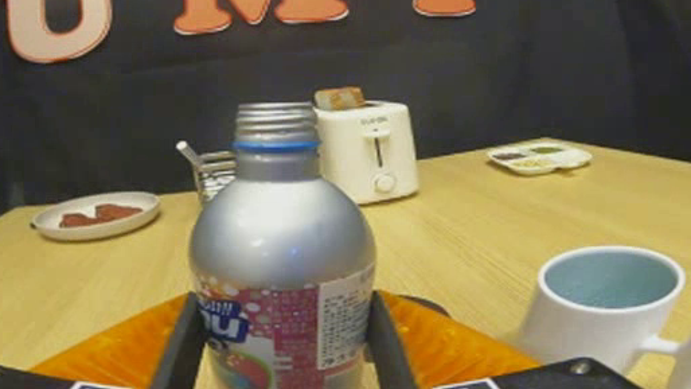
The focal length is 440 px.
(1) Estimate the real-world distance between pixel (268,0) and pixel (483,360).
A. 48.7 cm
B. 81.9 cm
C. 29.0 cm
Solution: B
(2) Based on this photo, what's the distance between pixel (529,279) and pixel (90,59)?
A. 84.3 cm
B. 38.6 cm
Solution: A
(3) Say the depth of pixel (529,279).
A. 19.1 cm
B. 31.6 cm
Solution: B
(4) which is deeper pixel (311,365) or pixel (483,360)
A. pixel (483,360)
B. pixel (311,365)
Solution: B
(5) Work out how far pixel (11,66) is from pixel (311,365).
A. 95.2 cm
B. 496.5 cm
C. 286.3 cm
D. 165.1 cm
Solution: A
(6) Can you tell how far pixel (561,242) is from the camera?
A. 86.5 cm
B. 56.6 cm
C. 37.0 cm
D. 24.2 cm
Solution: C
